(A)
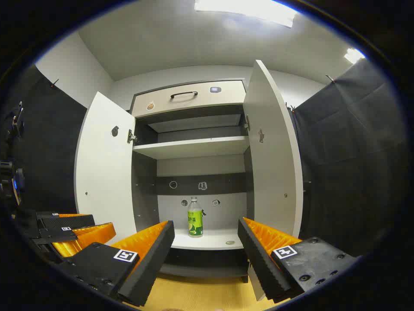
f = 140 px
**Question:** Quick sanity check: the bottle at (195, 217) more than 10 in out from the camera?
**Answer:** Yes.

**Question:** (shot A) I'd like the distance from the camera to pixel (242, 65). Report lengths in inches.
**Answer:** ~62.7 in.

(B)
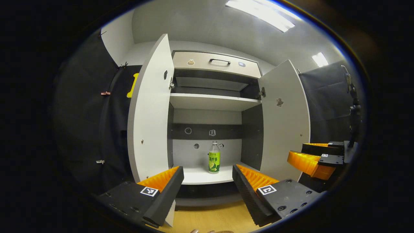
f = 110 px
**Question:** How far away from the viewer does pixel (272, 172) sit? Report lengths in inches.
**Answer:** ~13.6 in.

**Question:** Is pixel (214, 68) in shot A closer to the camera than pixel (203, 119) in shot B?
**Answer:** No.

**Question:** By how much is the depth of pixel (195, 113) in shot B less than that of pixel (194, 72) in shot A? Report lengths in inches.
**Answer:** 34.1 in.

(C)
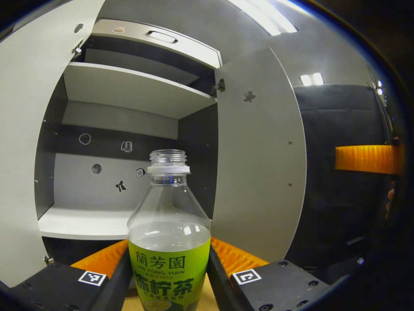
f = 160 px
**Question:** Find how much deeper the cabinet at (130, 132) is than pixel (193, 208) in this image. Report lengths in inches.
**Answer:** ~17.7 in.

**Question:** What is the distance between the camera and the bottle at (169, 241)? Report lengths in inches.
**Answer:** ~3.0 in.

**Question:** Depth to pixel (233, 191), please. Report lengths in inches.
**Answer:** ~16.1 in.

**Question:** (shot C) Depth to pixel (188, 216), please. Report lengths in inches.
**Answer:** ~3.5 in.

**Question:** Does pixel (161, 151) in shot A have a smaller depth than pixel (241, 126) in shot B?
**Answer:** Yes.

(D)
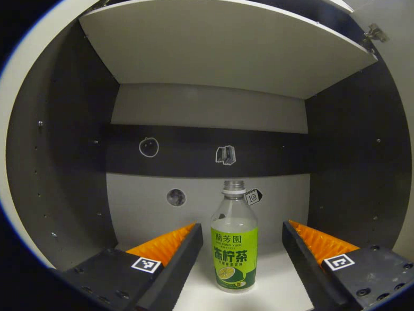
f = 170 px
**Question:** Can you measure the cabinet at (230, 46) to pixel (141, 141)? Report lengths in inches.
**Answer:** ~10.5 in.

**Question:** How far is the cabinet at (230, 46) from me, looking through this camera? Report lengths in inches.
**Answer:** ~8.5 in.

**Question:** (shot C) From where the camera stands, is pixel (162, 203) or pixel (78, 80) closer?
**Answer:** Pixel (162, 203).

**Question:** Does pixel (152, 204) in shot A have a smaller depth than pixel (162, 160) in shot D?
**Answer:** No.

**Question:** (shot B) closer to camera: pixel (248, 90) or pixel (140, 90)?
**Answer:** Pixel (140, 90).

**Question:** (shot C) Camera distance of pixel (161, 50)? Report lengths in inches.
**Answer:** ~16.2 in.

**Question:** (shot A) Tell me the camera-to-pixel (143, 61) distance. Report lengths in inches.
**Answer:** ~50.5 in.

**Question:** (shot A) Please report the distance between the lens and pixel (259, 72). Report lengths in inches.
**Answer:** ~10.4 in.

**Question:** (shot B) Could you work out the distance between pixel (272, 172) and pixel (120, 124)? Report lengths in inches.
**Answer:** ~45.1 in.

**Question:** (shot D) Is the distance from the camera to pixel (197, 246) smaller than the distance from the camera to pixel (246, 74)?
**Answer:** Yes.

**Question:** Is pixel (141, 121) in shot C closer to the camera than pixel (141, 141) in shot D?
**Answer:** No.

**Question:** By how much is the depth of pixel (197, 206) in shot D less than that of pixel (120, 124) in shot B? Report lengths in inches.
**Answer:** 13.3 in.

